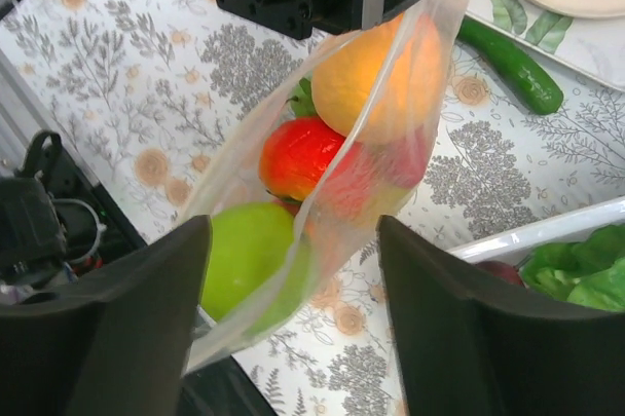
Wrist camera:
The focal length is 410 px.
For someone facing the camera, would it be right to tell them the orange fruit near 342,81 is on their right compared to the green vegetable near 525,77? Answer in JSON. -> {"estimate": "yes"}
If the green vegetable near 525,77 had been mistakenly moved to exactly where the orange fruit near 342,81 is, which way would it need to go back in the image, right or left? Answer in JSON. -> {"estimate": "right"}
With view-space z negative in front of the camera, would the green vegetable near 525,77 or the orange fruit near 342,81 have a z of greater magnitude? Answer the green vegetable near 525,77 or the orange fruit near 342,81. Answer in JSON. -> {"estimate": "the green vegetable"}
